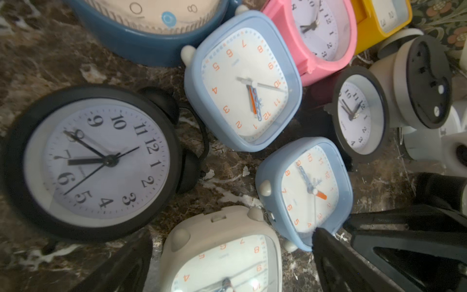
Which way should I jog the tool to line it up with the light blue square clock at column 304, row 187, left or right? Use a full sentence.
With the gripper as reference, the light blue square clock at column 304, row 187 sits to the right.
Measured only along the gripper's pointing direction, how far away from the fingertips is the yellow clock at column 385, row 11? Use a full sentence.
Only counting the approach direction, the yellow clock at column 385, row 11 is forward of the fingertip plane by 22.2cm.
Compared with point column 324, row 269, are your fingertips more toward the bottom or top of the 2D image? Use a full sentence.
The fingertips are closer to the top edge than point column 324, row 269.
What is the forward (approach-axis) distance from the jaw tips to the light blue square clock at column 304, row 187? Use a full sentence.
Along the gripper's pointing direction, the light blue square clock at column 304, row 187 lies ahead of the fingertips by 6.6cm.
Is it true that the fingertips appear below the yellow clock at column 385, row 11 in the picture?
Yes.
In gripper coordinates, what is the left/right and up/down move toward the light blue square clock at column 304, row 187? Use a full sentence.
The in-plane displacement from the gripper axis to the light blue square clock at column 304, row 187 amounts to 7.3cm to the right and 2.0cm down.
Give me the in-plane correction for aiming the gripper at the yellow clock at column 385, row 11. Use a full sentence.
Getting the TCP in line with the yellow clock at column 385, row 11 takes 21.6cm to the right and 14.2cm up.
